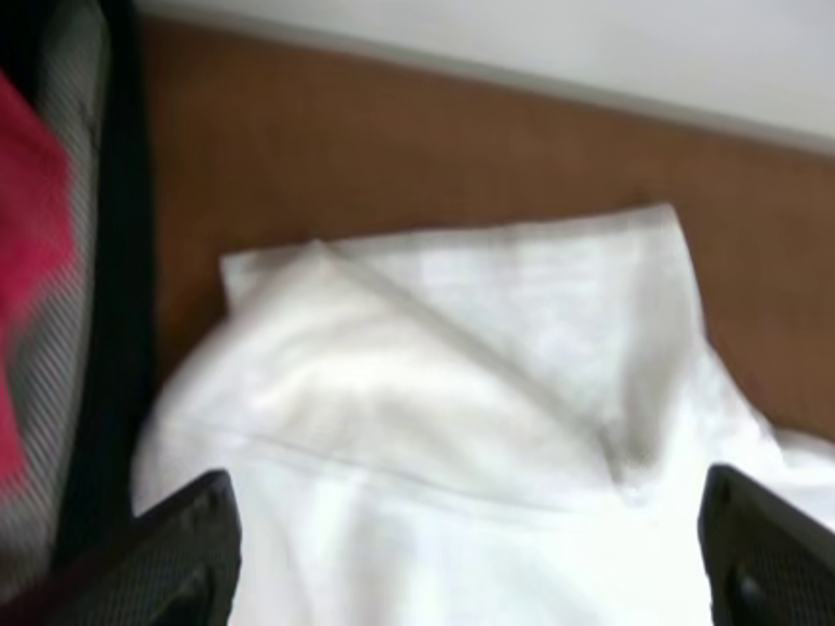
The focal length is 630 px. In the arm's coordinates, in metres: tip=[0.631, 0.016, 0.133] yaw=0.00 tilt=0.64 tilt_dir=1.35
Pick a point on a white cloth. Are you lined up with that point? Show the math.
White cloth: at (458, 396)
Where the gripper would land if lowered straight down: (408, 433)
Gap right in the picture ≈ 0.018 m
Gap up in the picture ≈ 0.014 m
Picture right, in the arm's axes = (cos(yaw), sin(yaw)) = (cos(0.00), sin(0.00)) = (1.000, 0.000)
Picture up, in the arm's axes = (-sin(yaw), cos(yaw)) = (0.000, 1.000)
Move = gap right × picture right + gap up × picture up = 0.018 × (1.000, 0.000) + 0.014 × (0.000, 1.000) = (0.018, 0.014) m
Target = tip + move = (0.631, 0.016) + (0.018, 0.014) = (0.649, 0.030) m
Distance to move = √(0.018² + 0.014²) = 0.023 m
Lined up (within 0.02 m)? 0.023 ≥ 0.02, so no
